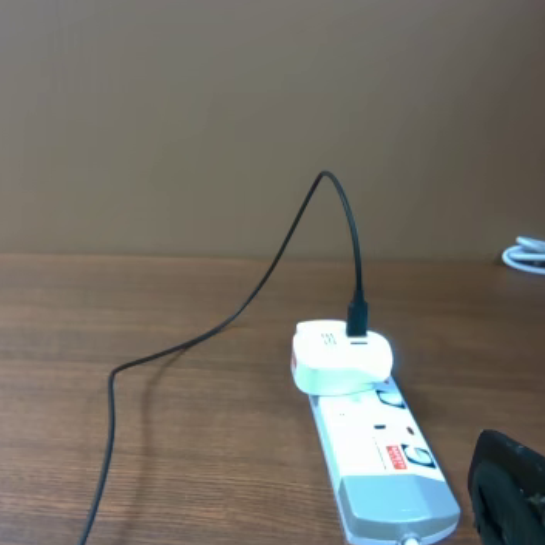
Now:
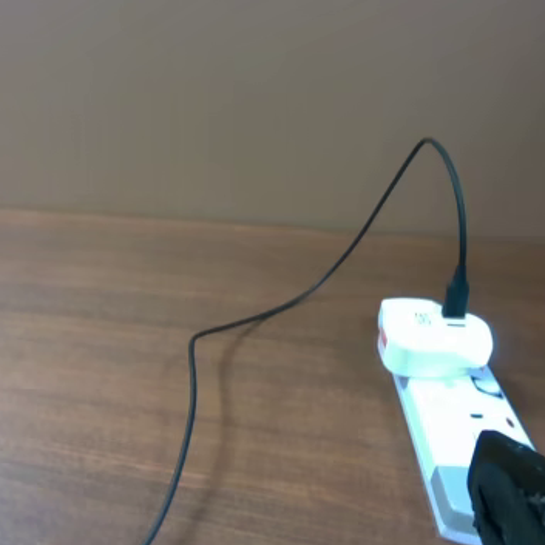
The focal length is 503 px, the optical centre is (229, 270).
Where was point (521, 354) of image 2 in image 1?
[424, 366]
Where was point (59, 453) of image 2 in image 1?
out of view
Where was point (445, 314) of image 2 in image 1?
[348, 333]
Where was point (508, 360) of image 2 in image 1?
[412, 372]
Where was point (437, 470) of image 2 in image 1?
[343, 481]
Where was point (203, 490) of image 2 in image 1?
[122, 522]
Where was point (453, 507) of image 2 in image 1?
[356, 515]
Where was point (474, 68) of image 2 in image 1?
[372, 104]
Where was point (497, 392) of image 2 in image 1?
[400, 403]
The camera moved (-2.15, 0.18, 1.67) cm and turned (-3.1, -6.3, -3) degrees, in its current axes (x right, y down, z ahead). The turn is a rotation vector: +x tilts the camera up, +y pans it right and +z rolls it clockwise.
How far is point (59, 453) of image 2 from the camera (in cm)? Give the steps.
In image 1: out of view, so can't triangulate
Depth ≈ 30.9 cm
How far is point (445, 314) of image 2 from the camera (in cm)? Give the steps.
In image 1: (348, 333)
Lens distortion: small
With the camera's turn undone = (348, 333) rotated by (3.1, 6.3, 3) degrees = (404, 315)
Shift in x = 404 − 445 = -41 px
Pixels from centre = 404 − 229 = 175 px
Depth = (focal length × move right − pixels from centre × move ahead) ÷ shift = (503 × (-2.15) − 175 × 1.67) ÷ (-41) = (-1081.45 − 292.25) ÷ (-41) = -1373.7 ÷ (-41) = 33.5 cm
